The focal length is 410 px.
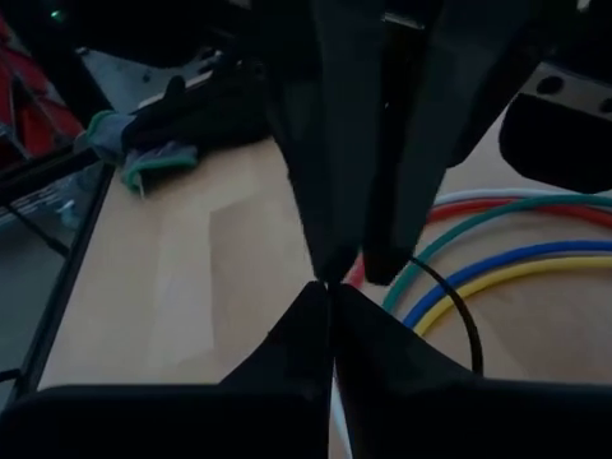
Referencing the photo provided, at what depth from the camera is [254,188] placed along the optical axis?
340 mm

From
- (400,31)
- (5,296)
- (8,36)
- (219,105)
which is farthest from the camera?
(8,36)

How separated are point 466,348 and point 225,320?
12.9 cm

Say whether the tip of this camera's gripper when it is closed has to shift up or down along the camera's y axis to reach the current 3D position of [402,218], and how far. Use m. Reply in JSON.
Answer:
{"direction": "up", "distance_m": 0.021}

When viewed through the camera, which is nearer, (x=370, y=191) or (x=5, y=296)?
(x=370, y=191)

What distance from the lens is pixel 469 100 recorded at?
98 millimetres

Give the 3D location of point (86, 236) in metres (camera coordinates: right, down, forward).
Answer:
(-0.204, 0.006, 0.374)

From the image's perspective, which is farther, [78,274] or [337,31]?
[78,274]

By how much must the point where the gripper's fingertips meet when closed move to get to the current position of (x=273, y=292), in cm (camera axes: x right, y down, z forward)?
(-2.5, 1.9, 13.4)

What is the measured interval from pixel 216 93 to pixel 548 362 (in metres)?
0.375

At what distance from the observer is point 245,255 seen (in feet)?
0.911

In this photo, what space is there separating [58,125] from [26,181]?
7.000 feet

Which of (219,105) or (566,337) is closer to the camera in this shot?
(566,337)

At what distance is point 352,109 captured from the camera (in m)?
0.095

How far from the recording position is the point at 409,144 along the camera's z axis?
88mm

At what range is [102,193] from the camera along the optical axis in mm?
437

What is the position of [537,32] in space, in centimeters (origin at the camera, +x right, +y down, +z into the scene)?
(6.2, -5.3, 11.3)

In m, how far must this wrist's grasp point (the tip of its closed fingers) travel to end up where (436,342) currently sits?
0.101

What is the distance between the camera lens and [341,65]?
0.324ft

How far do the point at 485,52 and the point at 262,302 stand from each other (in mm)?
176

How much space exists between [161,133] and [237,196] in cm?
13.7

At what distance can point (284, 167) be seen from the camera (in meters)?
0.348

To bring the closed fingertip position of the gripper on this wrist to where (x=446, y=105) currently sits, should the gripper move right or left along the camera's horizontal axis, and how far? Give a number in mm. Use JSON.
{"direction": "right", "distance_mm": 26}

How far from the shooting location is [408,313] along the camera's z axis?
20.4 centimetres

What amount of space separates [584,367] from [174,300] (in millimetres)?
220

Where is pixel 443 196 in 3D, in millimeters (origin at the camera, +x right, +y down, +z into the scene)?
(82, -20, 254)

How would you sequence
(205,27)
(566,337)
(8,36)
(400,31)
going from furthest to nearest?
(8,36), (566,337), (205,27), (400,31)
